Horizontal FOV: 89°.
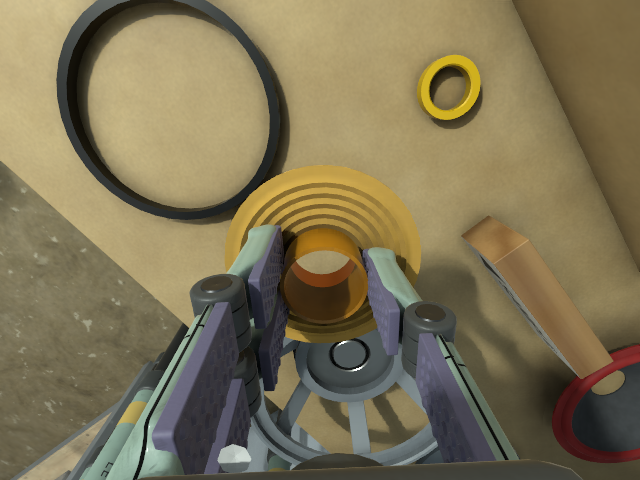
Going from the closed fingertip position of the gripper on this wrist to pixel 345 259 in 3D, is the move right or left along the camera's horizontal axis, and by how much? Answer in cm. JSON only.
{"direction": "right", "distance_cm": 2.2}

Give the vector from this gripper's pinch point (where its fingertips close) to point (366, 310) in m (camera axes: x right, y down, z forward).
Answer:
(0.021, 0.015, 0.032)

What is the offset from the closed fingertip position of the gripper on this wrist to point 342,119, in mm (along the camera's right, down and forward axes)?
(16, -116, 130)

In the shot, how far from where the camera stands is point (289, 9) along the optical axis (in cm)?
23.4

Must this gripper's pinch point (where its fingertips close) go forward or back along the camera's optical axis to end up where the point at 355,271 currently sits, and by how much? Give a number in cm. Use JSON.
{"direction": "forward", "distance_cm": 2.6}

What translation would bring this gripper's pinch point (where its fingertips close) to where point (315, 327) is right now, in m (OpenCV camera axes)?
(-0.004, 0.025, 0.036)

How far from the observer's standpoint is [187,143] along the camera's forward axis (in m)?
0.267

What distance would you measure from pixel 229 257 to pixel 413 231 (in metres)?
0.085

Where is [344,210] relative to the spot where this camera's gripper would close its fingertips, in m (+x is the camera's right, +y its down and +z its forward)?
(0.009, -0.033, 0.013)

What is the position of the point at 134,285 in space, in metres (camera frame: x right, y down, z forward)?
(-0.721, 0.177, 1.272)

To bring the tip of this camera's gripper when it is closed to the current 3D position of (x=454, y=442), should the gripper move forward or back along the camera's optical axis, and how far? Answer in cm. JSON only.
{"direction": "back", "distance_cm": 6.4}

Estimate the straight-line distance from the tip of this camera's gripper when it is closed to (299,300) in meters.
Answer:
0.021

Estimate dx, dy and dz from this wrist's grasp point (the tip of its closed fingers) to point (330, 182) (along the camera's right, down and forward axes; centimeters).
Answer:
(0.2, -4.4, 0.7)

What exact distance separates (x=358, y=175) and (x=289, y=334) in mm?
88

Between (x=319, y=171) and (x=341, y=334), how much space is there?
0.085 meters

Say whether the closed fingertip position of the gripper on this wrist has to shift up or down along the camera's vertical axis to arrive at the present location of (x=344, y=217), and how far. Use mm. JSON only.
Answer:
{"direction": "up", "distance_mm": 30}

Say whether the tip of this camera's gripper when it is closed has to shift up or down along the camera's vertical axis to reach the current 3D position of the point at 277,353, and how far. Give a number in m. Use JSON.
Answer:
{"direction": "down", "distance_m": 0.021}

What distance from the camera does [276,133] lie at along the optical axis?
0.254 metres

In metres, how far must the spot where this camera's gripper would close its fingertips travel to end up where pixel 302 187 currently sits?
0.044

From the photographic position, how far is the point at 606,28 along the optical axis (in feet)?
0.603
